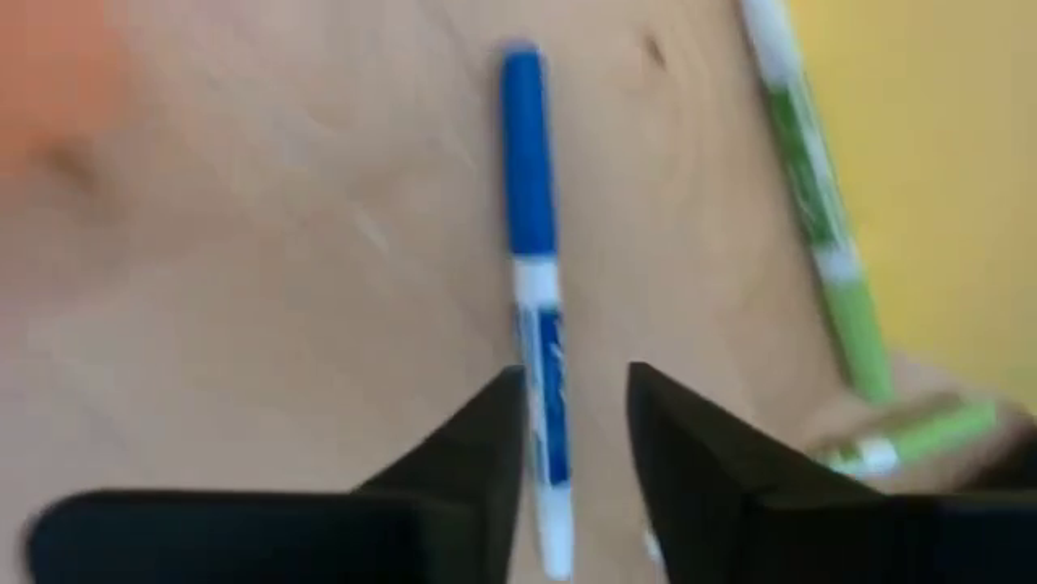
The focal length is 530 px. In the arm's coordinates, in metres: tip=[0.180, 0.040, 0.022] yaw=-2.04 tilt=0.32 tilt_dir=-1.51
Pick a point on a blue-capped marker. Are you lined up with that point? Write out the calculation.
Blue-capped marker: at (527, 244)
Where the gripper would land: (536, 350)
Gap right in the image ≈ -0.001 m
Gap up in the image ≈ 0.026 m
Image right, in the arm's axes = (cos(yaw), sin(yaw)) = (cos(-2.04), sin(-2.04)) = (-0.452, -0.892)
Image up, in the arm's axes = (-sin(yaw), cos(yaw)) = (0.892, -0.452)
Move = gap right · image right + gap up · image up = -0.001 · (-0.452, -0.892) + 0.026 · (0.892, -0.452) = (0.024, -0.011) m
Target = tip + move = (0.180, 0.040) + (0.024, -0.011) = (0.204, 0.029) m
Length of the move = √(0.024² + (-0.011)²) = 0.026 m
Lined up (within 0.02 m)? 0.026 ≥ 0.02, so no
